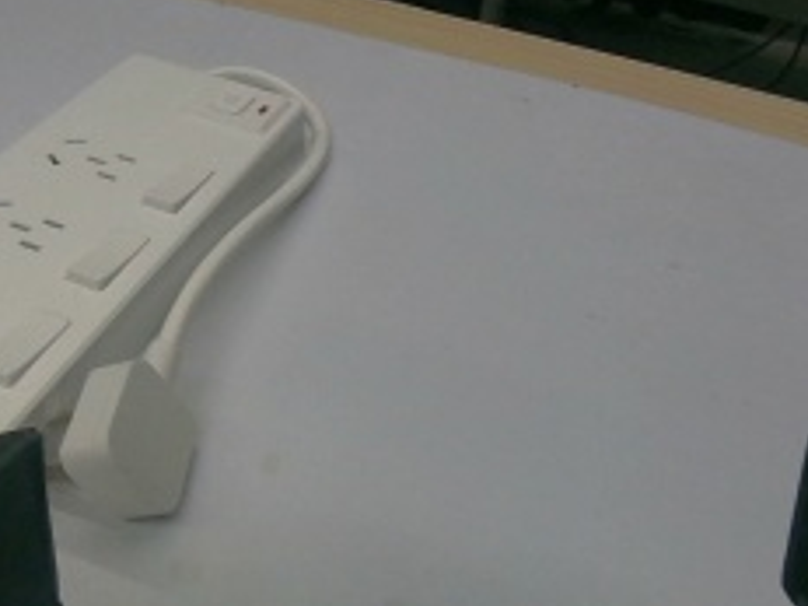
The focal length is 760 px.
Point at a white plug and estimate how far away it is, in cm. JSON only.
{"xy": [127, 450], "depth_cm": 20.1}
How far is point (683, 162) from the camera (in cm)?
35.5
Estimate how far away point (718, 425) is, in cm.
25.9
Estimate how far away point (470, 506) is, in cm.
23.2
